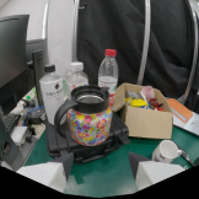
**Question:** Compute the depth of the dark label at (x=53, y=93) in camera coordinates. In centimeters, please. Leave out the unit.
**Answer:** 26.5

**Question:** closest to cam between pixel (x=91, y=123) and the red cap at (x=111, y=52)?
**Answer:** pixel (x=91, y=123)

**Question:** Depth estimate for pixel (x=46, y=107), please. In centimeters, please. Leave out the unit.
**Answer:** 29.1

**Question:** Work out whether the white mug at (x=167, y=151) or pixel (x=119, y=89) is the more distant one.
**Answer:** pixel (x=119, y=89)

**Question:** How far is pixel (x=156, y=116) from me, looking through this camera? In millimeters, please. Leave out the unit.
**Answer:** 429

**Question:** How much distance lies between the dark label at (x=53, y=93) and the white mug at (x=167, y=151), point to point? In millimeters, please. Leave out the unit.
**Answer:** 463

